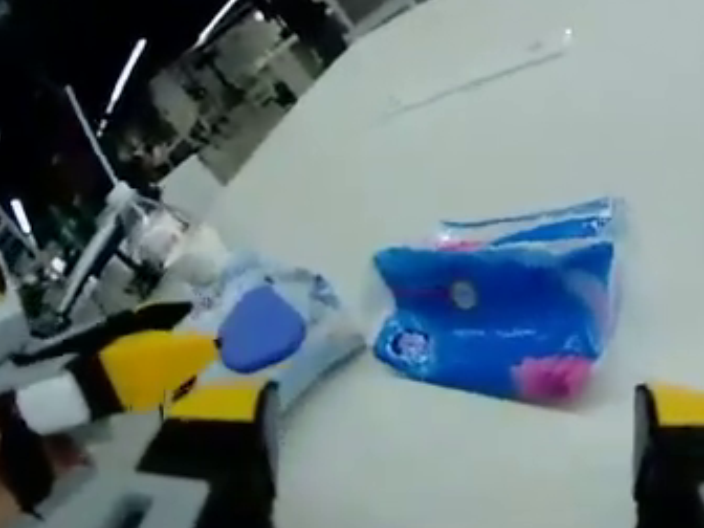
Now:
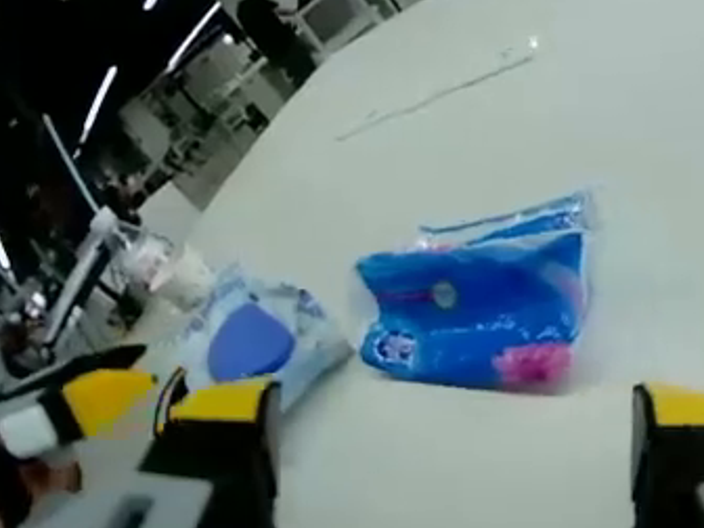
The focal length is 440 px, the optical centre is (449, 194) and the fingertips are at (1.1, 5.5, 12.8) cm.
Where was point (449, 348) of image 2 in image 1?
[466, 351]
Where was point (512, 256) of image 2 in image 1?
[539, 261]
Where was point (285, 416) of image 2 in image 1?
[287, 413]
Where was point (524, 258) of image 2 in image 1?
[552, 265]
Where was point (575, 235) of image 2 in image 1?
[606, 245]
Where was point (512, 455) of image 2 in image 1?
[524, 469]
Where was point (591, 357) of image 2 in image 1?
[614, 371]
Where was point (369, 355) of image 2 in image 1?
[382, 351]
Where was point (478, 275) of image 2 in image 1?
[501, 277]
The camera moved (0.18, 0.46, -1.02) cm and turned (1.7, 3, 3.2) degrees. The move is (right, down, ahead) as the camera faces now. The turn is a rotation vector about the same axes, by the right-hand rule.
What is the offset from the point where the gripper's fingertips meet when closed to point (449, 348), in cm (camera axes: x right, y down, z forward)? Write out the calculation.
Same point in image 1: (466, 351)
Lens distortion: small
With the camera's turn undone = (466, 351) rotated by (-1.7, -3, -3.2) degrees = (452, 365)
Shift in y = 365 - 348 = 17 px
Pixels from centre = 365 - 194 = 171 px
Depth = (focal length * move down - pixels from centre * move ahead) / shift = (440 * 0.46 - 171 * (-1.02)) / 17 = (202.4 - (-174.42)) / 17 = 376.82 / 17 = 22.2 cm
Right of the camera: about 0.0 cm
Down from the camera: about 8.1 cm
Offset = (right, down, depth) - fingertips = (0.0, 8.1, 22.2) - (1.1, 5.5, 12.8) = (-1.1, 2.6, 9.4) cm
Between the fingers? no
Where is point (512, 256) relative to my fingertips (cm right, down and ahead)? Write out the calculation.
Same point in image 1: (539, 261)
Lens distortion: small
With the camera's turn undone = (539, 261) rotated by (-1.7, -3, -3.2) degrees = (520, 269)
Shift in y = 269 - 256 = 13 px
Pixels from centre = 269 - 194 = 75 px
Depth = (focal length * move down - pixels from centre * move ahead) / shift = (440 * 0.46 - 75 * (-1.02)) / 13 = (202.4 - (-76.5)) / 13 = 278.9 / 13 = 21.5 cm
Right of the camera = (x - centre x) * depth / focal length = (512 - 449) * 21.5 / 440 = 3.1 cm
Down from the camera = (y - centre y) * depth / focal length = (256 - 194) * 21.5 / 440 = 3.0 cm
Offset = (right, down, depth) - fingertips = (3.1, 3.0, 21.5) - (1.1, 5.5, 12.8) = (2.0, -2.5, 8.7) cm
Between the fingers? no
